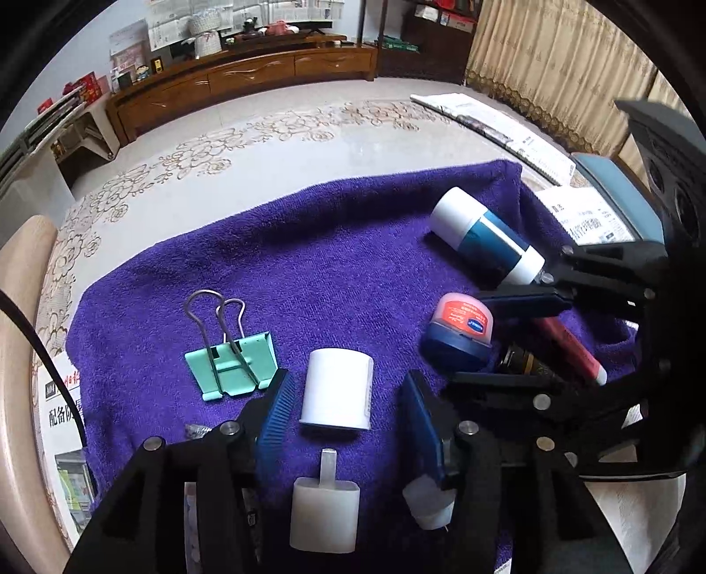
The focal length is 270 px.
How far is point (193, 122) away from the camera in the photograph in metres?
1.107

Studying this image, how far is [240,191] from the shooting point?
198mm

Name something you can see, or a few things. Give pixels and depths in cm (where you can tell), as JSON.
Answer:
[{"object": "white plug", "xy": [324, 512], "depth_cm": 7.9}, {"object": "small white bottle", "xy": [337, 388], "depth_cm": 10.1}, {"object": "green binder clip", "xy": [232, 360], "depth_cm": 11.4}, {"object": "red tube", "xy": [569, 340], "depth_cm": 13.4}, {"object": "purple towel", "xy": [308, 247], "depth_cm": 16.2}, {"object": "wooden cabinet", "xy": [247, 79]}]

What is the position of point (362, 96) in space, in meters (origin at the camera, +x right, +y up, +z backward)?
(0.082, 1.284, -1.291)

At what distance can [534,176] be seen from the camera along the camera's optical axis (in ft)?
0.843

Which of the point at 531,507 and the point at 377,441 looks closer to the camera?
the point at 531,507

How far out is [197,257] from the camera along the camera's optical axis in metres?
0.131

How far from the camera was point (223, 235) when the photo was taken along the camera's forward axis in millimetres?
133

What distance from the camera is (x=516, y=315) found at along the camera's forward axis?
130 mm

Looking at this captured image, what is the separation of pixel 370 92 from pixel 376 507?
1.957m

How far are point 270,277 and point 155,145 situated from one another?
62.79 inches

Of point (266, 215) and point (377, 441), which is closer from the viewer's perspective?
point (377, 441)

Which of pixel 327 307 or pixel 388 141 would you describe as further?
pixel 388 141

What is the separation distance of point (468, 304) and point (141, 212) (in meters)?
0.276

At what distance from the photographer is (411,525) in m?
0.097

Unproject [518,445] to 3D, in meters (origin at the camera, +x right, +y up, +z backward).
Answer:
(0.055, -0.044, -0.067)

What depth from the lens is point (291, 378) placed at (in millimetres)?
117

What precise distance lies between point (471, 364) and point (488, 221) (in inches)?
3.32
